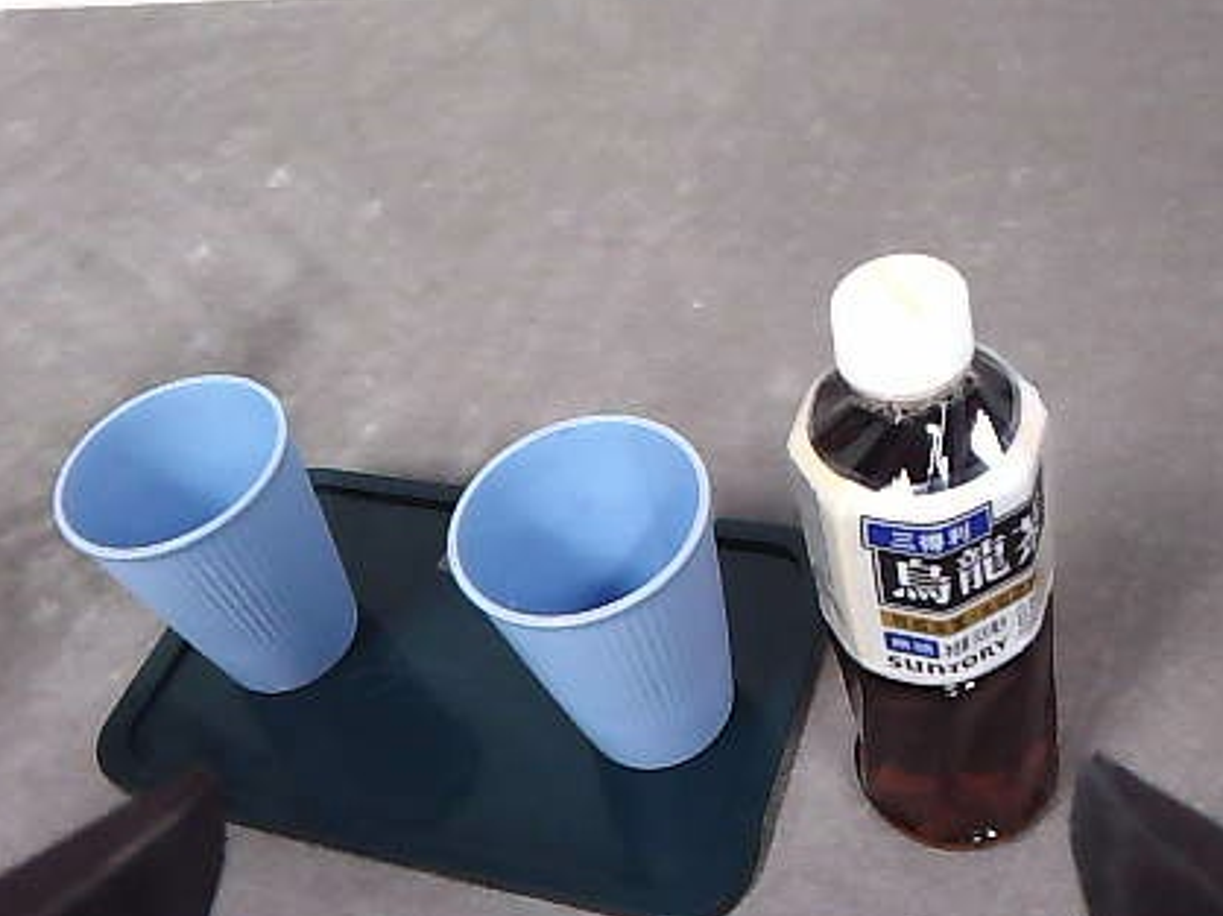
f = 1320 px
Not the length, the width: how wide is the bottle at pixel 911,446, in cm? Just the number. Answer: 5.8
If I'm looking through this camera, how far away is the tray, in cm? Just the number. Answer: 48.1
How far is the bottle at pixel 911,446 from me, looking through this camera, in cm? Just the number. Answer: 30.0
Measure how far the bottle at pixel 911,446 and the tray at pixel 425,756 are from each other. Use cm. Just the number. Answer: 25.3
